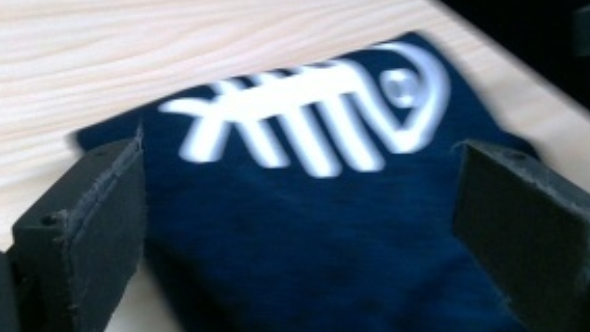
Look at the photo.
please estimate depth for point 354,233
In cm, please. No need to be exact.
16 centimeters.

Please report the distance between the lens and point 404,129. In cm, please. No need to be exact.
21 centimeters.

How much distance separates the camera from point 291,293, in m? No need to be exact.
0.13 meters.

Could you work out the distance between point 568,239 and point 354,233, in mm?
86 millimeters.

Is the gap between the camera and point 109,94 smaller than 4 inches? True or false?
False.

